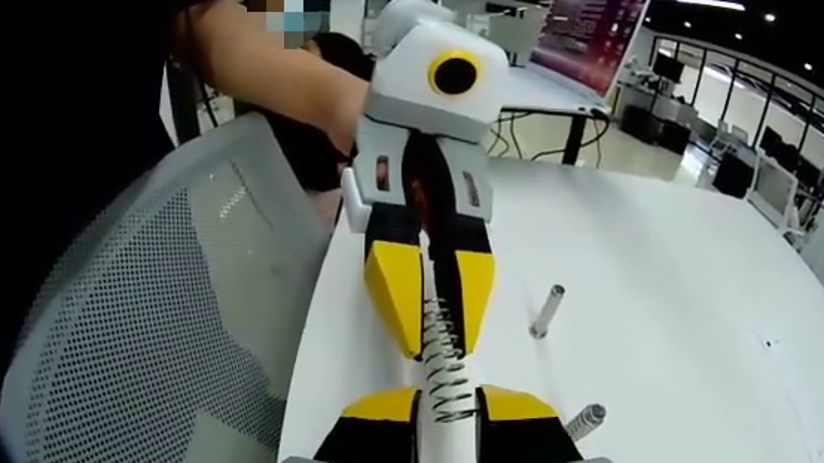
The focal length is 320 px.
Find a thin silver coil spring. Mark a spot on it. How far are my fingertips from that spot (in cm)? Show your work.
Where the fingertips would meet: at (448, 395), depth ≈ 12.5 cm
Thin silver coil spring: at (443, 365), depth ≈ 12.4 cm
Ahead = object depth - fingertip depth = 12.4 - 12.5 = -0.1 cm
Right of the fingertips ≈ -0.2 cm
Down from the fingertips ≈ -1.5 cm
Straight-line distance = √(ahead² + right² + down²) = √((-0.1)² + (-0.2)² + (-1.5)²) = 1.5 cm
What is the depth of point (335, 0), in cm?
408.9
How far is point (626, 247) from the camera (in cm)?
39.3
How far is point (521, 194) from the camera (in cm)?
48.2
